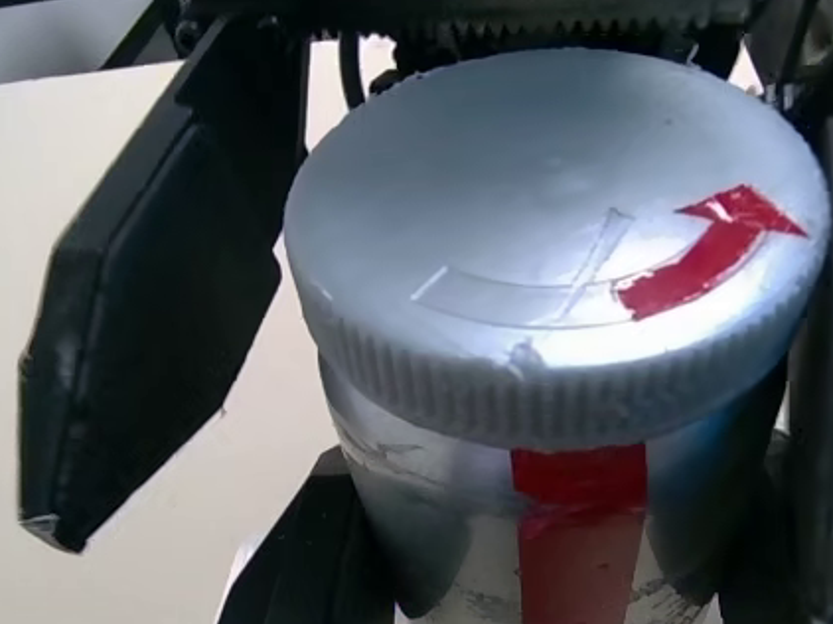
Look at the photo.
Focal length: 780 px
Before grasping, the arm should get the red arrow into the image centre. Should the camera yaw right or left? Answer: Right.
If the arm adds an item to the left end of the row formed by the red arrow and the round grey cap at column 555, row 249, which one does it go next to, the round grey cap at column 555, row 249 or the red arrow? Answer: The round grey cap.
